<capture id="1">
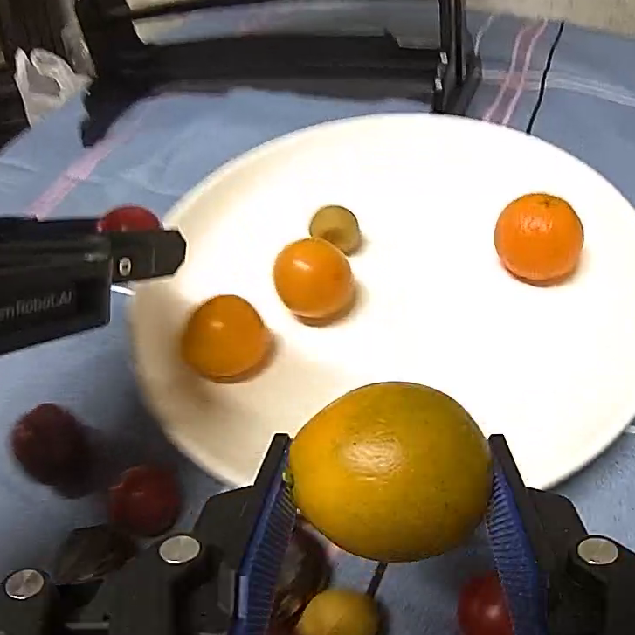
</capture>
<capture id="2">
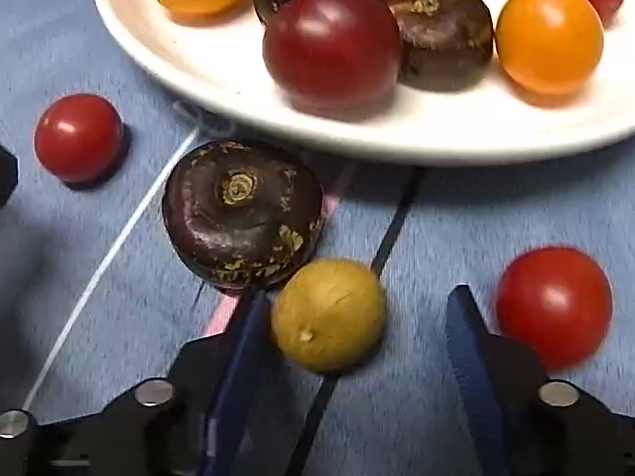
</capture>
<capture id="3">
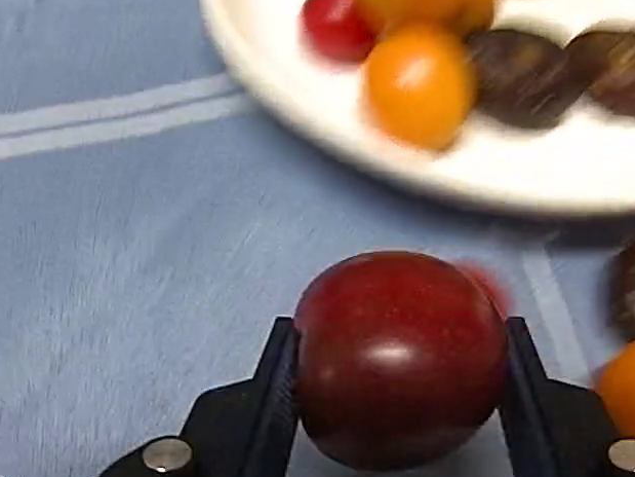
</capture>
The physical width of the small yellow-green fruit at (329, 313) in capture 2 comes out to 2.5 centimetres.
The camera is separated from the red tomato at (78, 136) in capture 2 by 13.4 centimetres.
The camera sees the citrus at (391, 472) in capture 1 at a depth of 9.3 centimetres.
